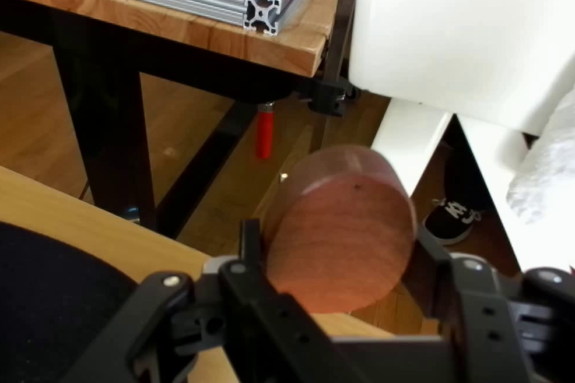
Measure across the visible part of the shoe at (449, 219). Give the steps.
Actual span ≈ 12.6 cm
Opposite edges: (435, 207), (467, 234)
Span in the image = √((467 - 435)² + (234 - 207)²) = 42 px
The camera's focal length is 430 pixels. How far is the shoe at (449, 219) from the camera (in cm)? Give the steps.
Depth = focal length × actual span / span in the image = 430 × 12.6 / 42 = 129.0 cm
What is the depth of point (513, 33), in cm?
19.0
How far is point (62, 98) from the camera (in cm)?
157.6
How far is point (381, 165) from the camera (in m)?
0.144
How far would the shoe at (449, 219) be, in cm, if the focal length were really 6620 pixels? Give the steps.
Depth = focal length × actual span / span in the image = 6620 × 12.6 / 42 = 1986.0 cm
